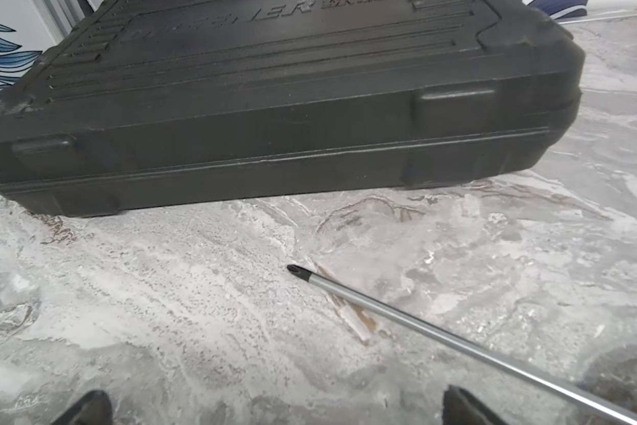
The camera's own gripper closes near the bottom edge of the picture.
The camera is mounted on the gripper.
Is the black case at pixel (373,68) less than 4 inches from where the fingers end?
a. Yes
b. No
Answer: b
